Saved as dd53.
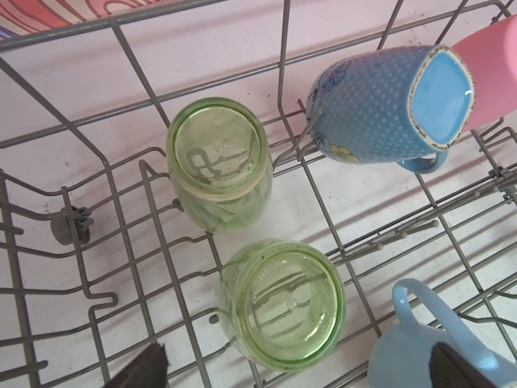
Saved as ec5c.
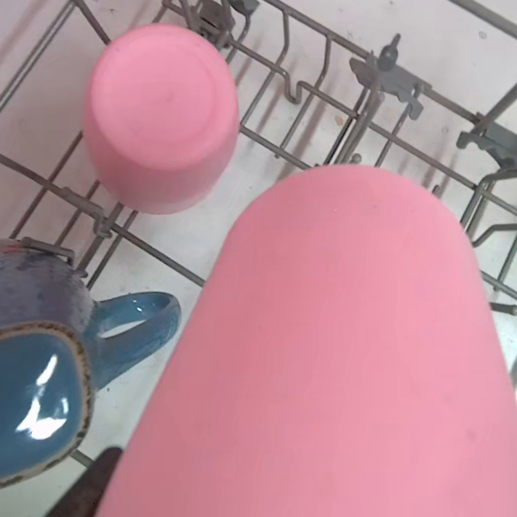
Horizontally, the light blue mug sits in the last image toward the left.
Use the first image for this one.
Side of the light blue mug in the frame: right.
